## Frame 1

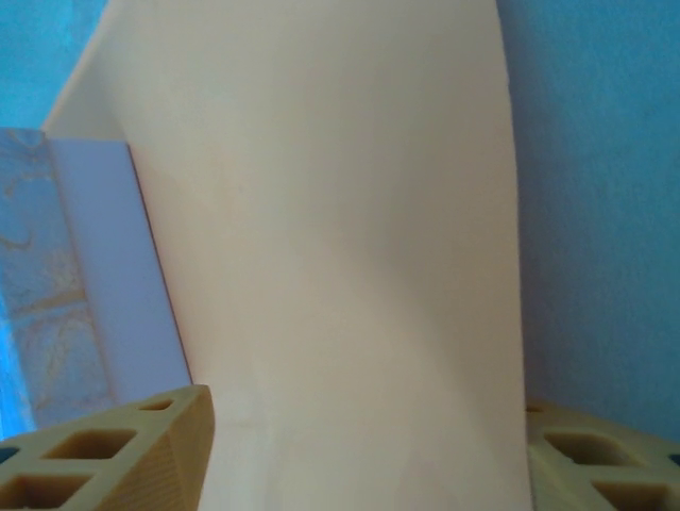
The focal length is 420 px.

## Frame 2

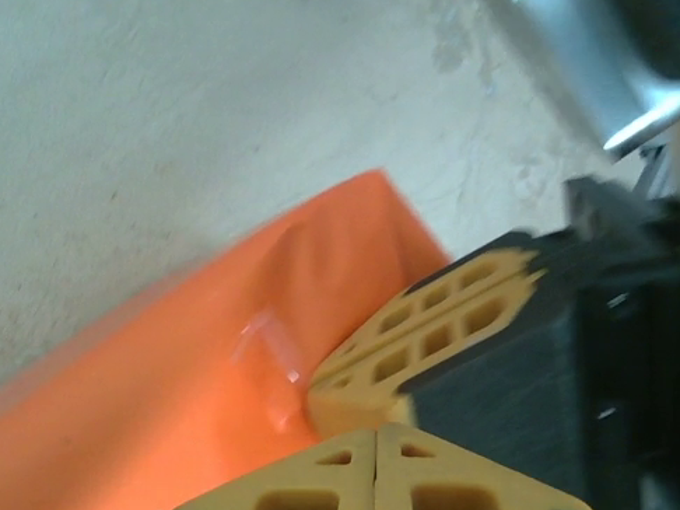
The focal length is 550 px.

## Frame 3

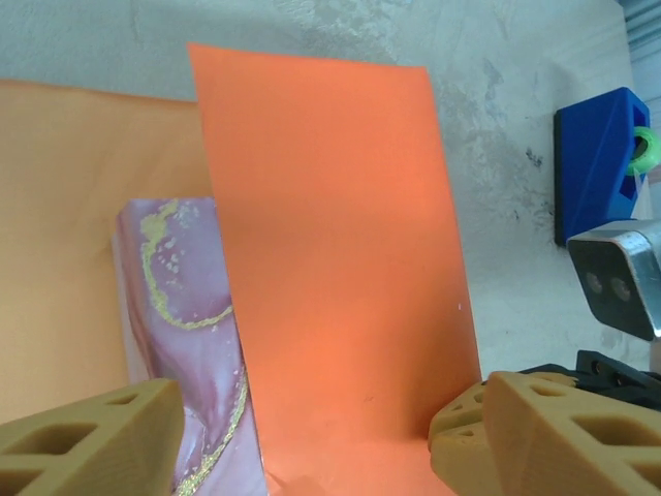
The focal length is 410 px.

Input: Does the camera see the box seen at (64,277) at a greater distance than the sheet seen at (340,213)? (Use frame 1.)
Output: yes
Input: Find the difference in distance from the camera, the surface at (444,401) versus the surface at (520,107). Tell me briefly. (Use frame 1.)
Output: Something like 1.0 inches.
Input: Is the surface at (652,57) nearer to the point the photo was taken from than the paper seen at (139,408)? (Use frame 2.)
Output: yes
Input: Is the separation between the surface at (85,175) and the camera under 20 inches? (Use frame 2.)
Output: yes
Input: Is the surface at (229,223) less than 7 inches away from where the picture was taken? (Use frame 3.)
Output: yes
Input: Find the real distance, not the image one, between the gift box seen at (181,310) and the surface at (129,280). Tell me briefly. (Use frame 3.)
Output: Estimated: 0.8 inches.
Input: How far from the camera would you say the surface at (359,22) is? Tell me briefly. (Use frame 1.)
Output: About 4.6 inches from the camera.
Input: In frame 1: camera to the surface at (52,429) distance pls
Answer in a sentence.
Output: The depth is 2.8 inches.
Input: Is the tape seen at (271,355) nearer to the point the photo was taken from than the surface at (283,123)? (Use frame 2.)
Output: yes
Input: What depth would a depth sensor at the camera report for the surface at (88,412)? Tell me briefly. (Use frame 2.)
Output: About 4.7 inches from the camera.
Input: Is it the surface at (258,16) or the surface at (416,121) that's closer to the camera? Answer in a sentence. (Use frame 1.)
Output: That would be the surface at (416,121).
